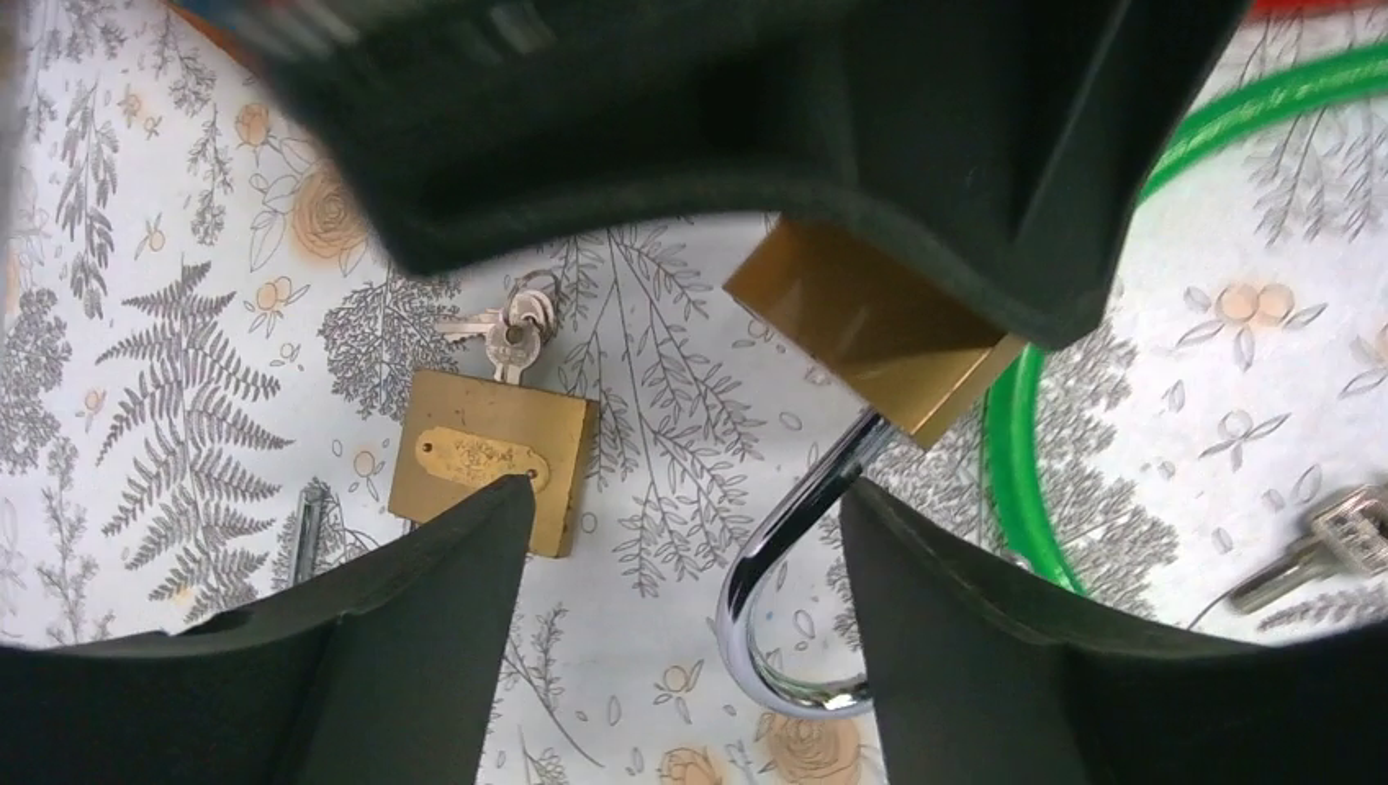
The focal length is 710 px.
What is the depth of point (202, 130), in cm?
28.9
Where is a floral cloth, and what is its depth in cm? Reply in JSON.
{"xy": [218, 327], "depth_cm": 27.8}
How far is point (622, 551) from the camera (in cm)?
22.3
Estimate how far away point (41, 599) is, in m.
0.294
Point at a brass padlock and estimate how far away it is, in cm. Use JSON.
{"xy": [488, 429], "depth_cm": 22.0}
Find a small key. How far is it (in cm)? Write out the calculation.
Location: (513, 339)
Opposite edges: (514, 322), (514, 383)
Apparent size = 383 - 322 = 61 px
Physical size ≈ 2.0 cm
Distance = focal length × physical size / apparent size = 710 × 2.0 / 61 = 23.3 cm
